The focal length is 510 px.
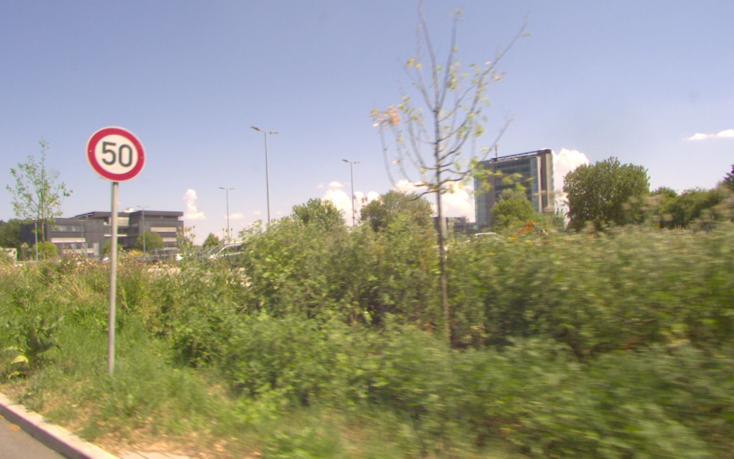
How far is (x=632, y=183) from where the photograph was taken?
140 ft

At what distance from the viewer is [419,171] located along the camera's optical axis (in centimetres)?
672

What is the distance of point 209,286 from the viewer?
7.99m

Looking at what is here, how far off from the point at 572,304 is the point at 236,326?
148 inches

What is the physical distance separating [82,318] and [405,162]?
6.21m

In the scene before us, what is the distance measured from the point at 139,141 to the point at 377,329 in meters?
3.84

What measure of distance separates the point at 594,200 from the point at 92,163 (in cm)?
4547

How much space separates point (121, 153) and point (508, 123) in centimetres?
464

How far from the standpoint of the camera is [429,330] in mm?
6502

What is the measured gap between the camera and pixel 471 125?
633cm

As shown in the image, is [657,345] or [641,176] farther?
[641,176]

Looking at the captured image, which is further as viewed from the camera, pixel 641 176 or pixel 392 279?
pixel 641 176

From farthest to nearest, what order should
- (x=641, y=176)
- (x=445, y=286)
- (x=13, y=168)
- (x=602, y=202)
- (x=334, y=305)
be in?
(x=602, y=202)
(x=641, y=176)
(x=13, y=168)
(x=334, y=305)
(x=445, y=286)

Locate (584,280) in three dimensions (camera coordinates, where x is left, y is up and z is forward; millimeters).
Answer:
(-2048, -462, 4787)

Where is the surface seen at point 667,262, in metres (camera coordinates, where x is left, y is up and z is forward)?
(-2.55, -0.27, 4.32)

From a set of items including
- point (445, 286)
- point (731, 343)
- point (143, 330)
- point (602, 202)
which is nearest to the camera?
point (731, 343)

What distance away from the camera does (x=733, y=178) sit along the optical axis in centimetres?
7114

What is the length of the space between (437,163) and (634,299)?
10.3 ft

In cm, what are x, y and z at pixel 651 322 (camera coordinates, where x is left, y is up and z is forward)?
(-256, -81, 456)

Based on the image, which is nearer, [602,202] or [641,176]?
[641,176]

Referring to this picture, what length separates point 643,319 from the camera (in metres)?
4.48

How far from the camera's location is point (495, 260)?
6550 millimetres

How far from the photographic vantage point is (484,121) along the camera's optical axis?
19.8 feet
